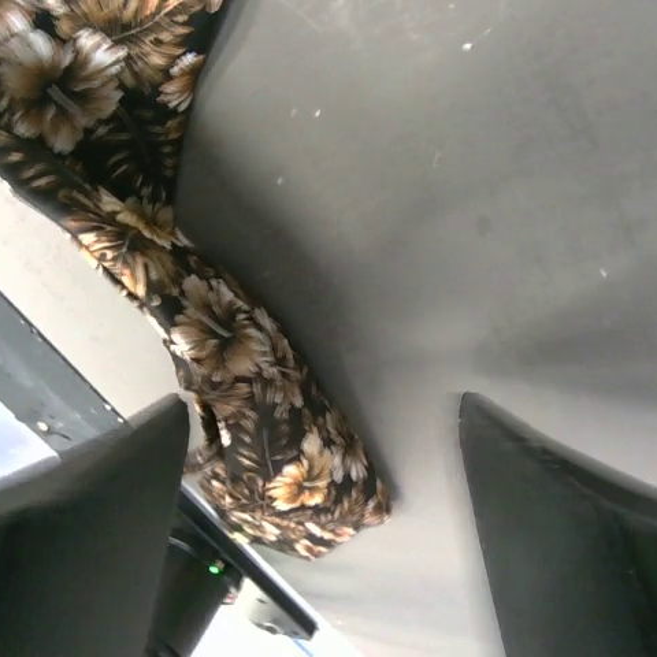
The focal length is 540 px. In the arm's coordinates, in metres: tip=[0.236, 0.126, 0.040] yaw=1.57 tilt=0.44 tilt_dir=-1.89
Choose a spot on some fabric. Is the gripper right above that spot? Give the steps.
Fabric: pixel (67, 95)
Spot straight below the gripper: (363, 339)
Offset right in the image ≈ -0.067 m
Offset up in the image ≈ 0.073 m
Image right, in the arm's axes = (cos(yaw), sin(yaw)) = (cos(1.57), sin(1.57)) = (0.001, 1.000)
Image up, in the arm's axes = (-sin(yaw), cos(yaw)) = (-1.000, 0.001)
Move = offset right × image right + offset up × image up = -0.067 × (0.001, 1.000) + 0.073 × (-1.000, 0.001) = (-0.073, -0.067) m
New position = tip + move = (0.236, 0.126) + (-0.073, -0.067) = (0.163, 0.059) m
Distance to move = √((-0.073)² + (-0.067)²) = 0.099 m
Lined up (within 0.02 m)? 0.099 ≥ 0.02, so no
